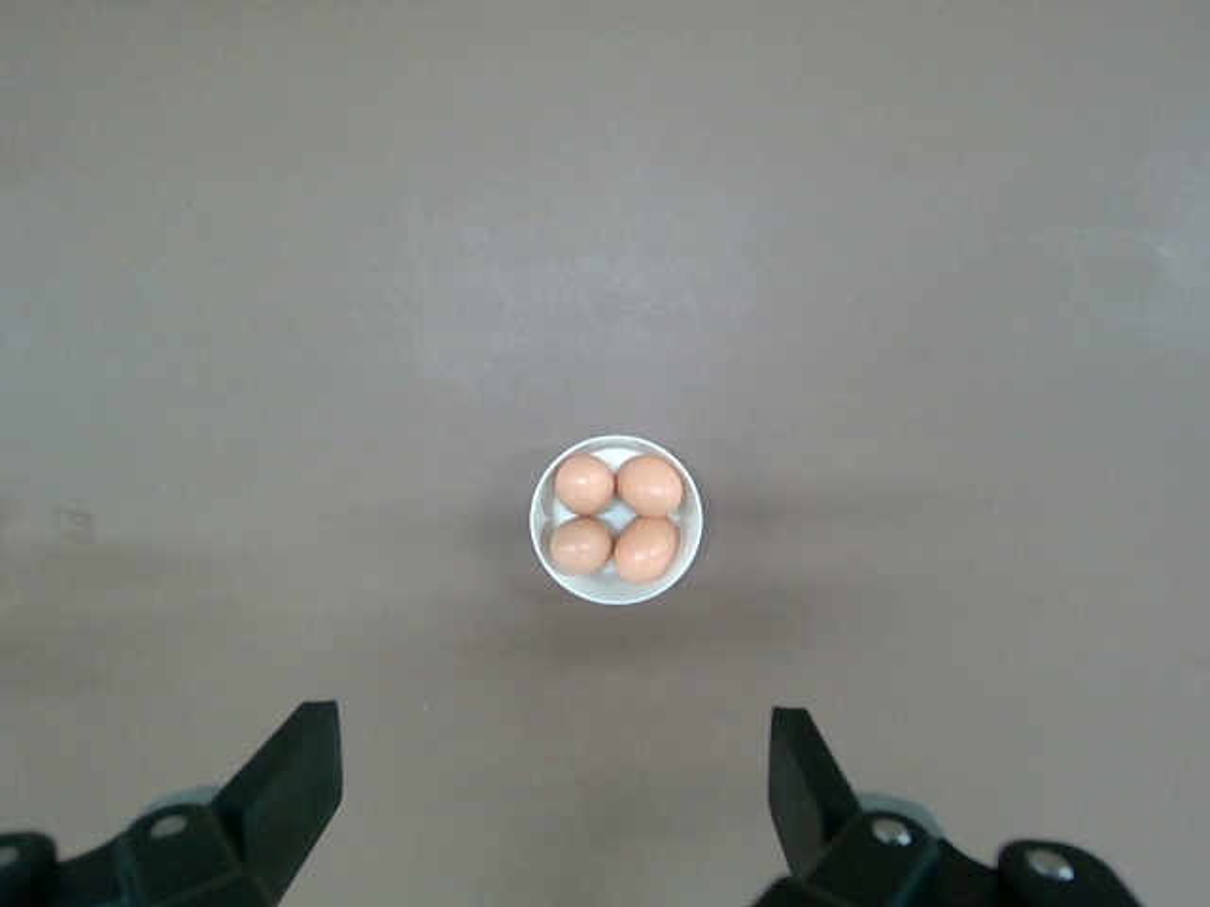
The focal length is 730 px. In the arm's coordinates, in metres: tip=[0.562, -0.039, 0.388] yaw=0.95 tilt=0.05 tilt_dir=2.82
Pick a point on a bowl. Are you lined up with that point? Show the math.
Bowl: pixel (602, 586)
Going straight down, the gripper lands at: (596, 506)
Error right in the picture ~ 0.003 m
Error up in the picture ~ -0.059 m
Picture right, in the arm's axes = (cos(yaw), sin(yaw)) = (cos(0.95), sin(0.95)) = (0.582, 0.813)
Picture up, in the arm's axes = (-sin(yaw), cos(yaw)) = (-0.813, 0.582)
Move = error right * picture right + error up * picture up = 0.003 * (0.582, 0.813) + (-0.059) * (-0.813, 0.582) = (0.050, -0.032) m
Goal = tip + move = (0.562, -0.039) + (0.050, -0.032) = (0.612, -0.071) m
Distance to move = sqrt(0.050**2 + (-0.032)**2) = 0.059 m
Lined up (within 0.02 m)? 0.059 >= 0.02, so no
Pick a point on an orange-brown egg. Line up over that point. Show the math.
Orange-brown egg: pixel (581, 543)
Going straight down, the gripper lands at: (596, 506)
Error right in the picture ~ -0.010 m
Error up in the picture ~ -0.026 m
Picture right, in the arm's axes = (cos(yaw), sin(yaw)) = (cos(0.95), sin(0.95)) = (0.582, 0.813)
Picture up, in the arm's axes = (-sin(yaw), cos(yaw)) = (-0.813, 0.582)
Move = error right * picture right + error up * picture up = -0.010 * (0.582, 0.813) + (-0.026) * (-0.813, 0.582) = (0.015, -0.023) m
Goal = tip + move = (0.562, -0.039) + (0.015, -0.023) = (0.577, -0.062) m
Distance to move = sqrt(0.015**2 + (-0.023)**2) = 0.027 m
Already lined up (within 0.02 m)? 0.027 >= 0.02, so no
